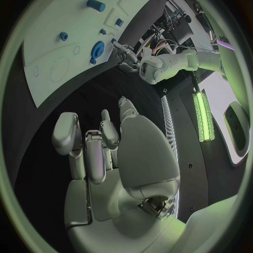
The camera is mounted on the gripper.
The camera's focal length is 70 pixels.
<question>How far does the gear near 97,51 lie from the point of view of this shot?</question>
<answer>19 cm</answer>
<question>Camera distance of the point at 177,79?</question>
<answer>205 cm</answer>
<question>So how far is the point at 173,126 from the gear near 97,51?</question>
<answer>192 cm</answer>
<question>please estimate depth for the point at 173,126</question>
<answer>156 cm</answer>
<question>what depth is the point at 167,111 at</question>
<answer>195 cm</answer>
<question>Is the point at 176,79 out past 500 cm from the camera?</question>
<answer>no</answer>
